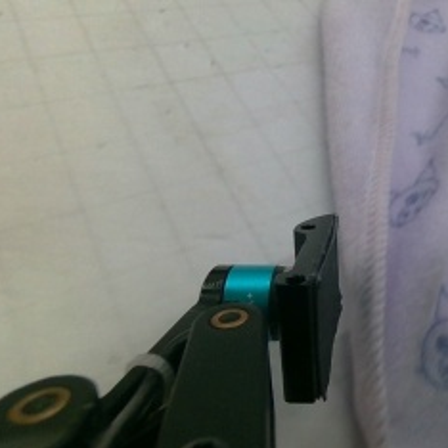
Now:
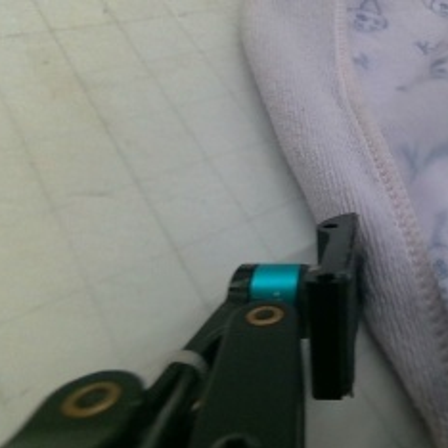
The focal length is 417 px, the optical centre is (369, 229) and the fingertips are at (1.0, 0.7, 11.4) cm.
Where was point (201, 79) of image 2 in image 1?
[298, 128]
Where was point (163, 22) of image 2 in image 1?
[262, 73]
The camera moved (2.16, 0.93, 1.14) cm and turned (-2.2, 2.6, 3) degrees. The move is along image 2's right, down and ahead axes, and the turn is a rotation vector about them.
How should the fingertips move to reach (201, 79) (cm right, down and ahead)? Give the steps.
Same point in image 1: (298, 128)
Lens distortion: small
With the camera's turn undone = (298, 128) rotated by (2.2, -2.6, -3) degrees = (272, 114)
Disparity in x = 272 - 201 = 71 px
Pixels from centre = 272 - 369 = -97 px
Depth = (focal length * move right - pixels from centre * move ahead) / disparity = (417 * 2.16 - (-97) * 1.14) / 71 = (900.72 - (-110.58)) / 71 = 1011.3 / 71 = 14.2 cm
Right of the camera = (x - centre x) * depth / focal length = (201 - 369) * 14.2 / 417 = -5.7 cm
Down from the camera = (y - centre y) * depth / focal length = (79 - 229) * 14.2 / 417 = -5.1 cm
From the fingertips = (right, down, depth) - fingertips = (-5.7, -5.1, 14.2) - (1.0, 0.7, 11.4) = (-6.7, -5.8, 2.8) cm
Between the fingers? no
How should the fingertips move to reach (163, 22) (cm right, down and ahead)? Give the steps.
Same point in image 1: (262, 73)
Lens distortion: small
With the camera's turn undone = (262, 73) rotated by (2.2, -2.6, -3) degrees = (231, 59)
Disparity in x = 231 - 163 = 68 px
Pixels from centre = 231 - 369 = -138 px
Depth = (focal length * move right - pixels from centre * move ahead) / disparity = (417 * 2.16 - (-138) * 1.14) / 68 = (900.72 - (-157.32)) / 68 = 1058.04 / 68 = 15.6 cm
Right of the camera ~ -7.8 cm
Down from the camera ~ -7.9 cm
From the fingertips = (right, down, depth) - fingertips = (-7.8, -7.9, 15.6) - (1.0, 0.7, 11.4) = (-8.8, -8.6, 4.2) cm
Between the fingers? no
